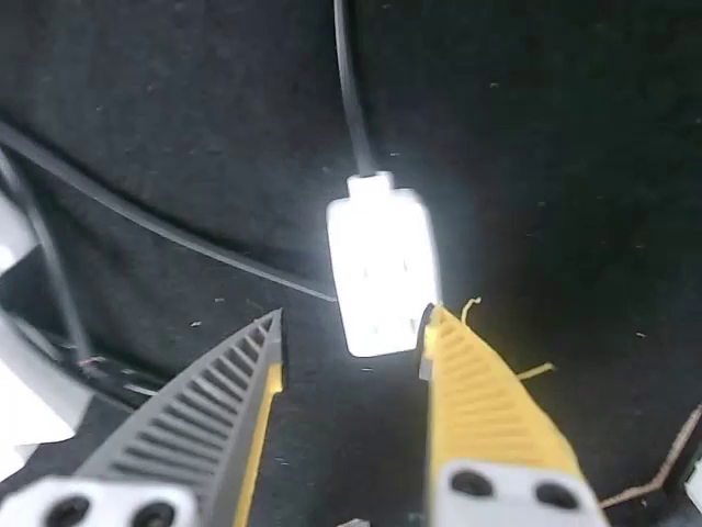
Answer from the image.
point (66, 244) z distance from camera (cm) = 16
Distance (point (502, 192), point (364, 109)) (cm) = 5
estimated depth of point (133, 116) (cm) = 15
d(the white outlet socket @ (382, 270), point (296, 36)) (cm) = 7
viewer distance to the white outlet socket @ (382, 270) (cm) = 15
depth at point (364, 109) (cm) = 15
